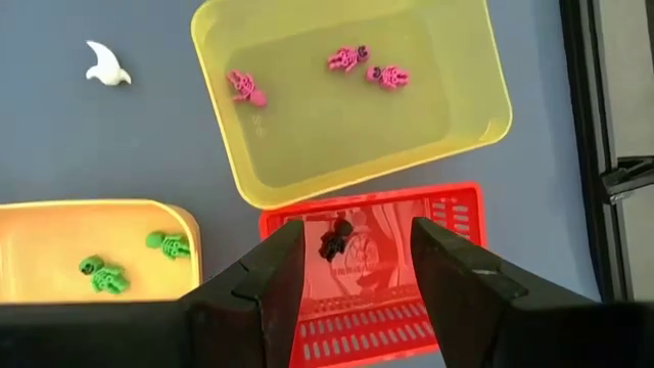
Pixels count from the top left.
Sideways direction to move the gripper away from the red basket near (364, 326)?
left

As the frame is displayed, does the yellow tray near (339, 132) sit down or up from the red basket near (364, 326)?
up

